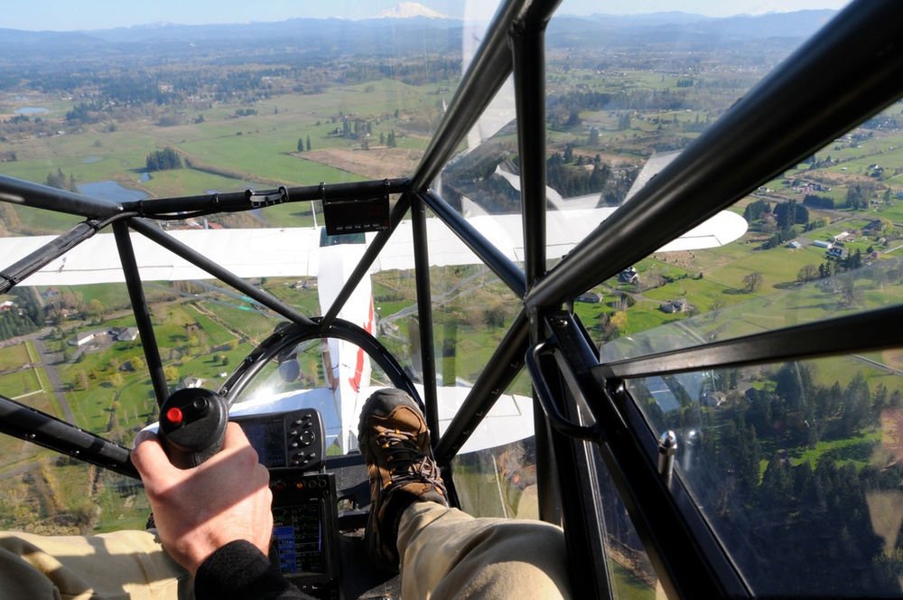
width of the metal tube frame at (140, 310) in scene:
0.03 metres
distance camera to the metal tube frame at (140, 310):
1.44 metres
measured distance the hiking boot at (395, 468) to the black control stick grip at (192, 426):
0.66 metres
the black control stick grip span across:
0.06 metres
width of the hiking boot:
0.12 metres
